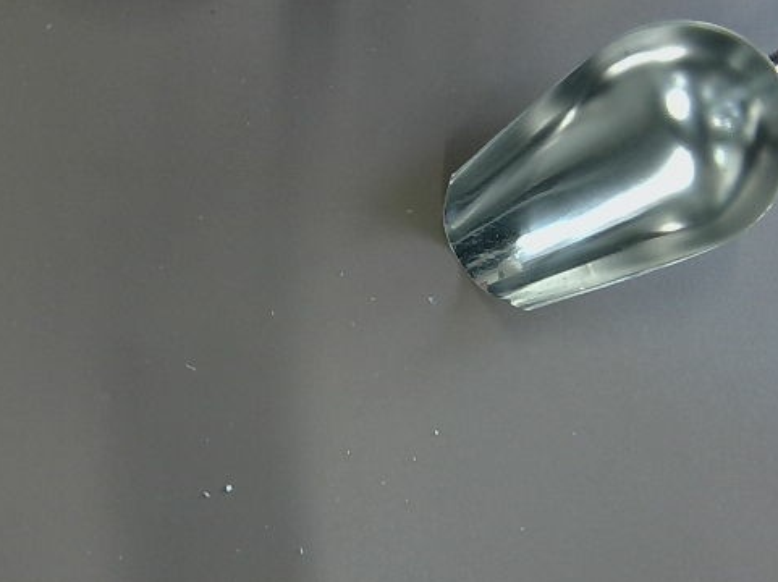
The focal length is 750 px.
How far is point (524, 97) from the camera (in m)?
0.349
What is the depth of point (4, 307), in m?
0.356
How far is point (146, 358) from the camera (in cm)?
35.5
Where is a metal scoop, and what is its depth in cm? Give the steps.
Pixel: (620, 168)
Opposite edges: (608, 47), (733, 235)
Span in pixels = √((733 − 608)² + (235 − 47)²) = 226 px
Physical span ≈ 9.6 cm
Distance = focal length × physical span / span in pixels = 750 × 9.6 / 226 = 31.9 cm
